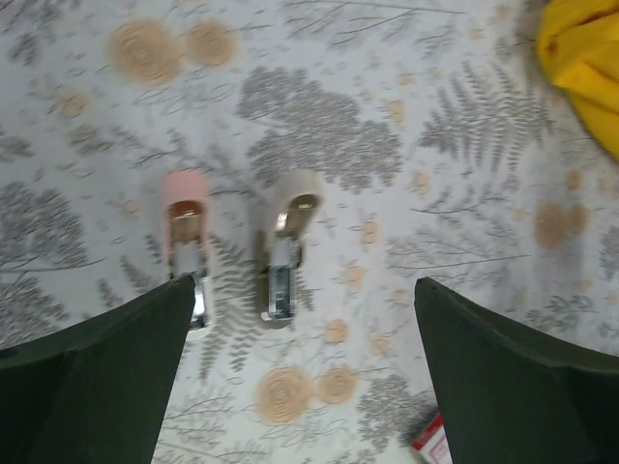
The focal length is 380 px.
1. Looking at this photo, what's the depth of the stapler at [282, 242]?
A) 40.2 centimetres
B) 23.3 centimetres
B) 23.3 centimetres
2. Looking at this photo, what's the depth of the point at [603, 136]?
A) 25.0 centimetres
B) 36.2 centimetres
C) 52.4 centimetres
B) 36.2 centimetres
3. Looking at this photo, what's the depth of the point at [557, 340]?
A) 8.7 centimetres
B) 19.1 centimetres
A) 8.7 centimetres
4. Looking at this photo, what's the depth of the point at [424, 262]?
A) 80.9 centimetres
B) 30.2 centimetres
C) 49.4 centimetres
B) 30.2 centimetres
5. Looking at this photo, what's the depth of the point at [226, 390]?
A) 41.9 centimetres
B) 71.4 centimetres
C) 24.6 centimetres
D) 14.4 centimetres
C) 24.6 centimetres
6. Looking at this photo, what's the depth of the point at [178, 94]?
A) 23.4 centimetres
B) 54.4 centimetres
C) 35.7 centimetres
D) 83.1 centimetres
A) 23.4 centimetres
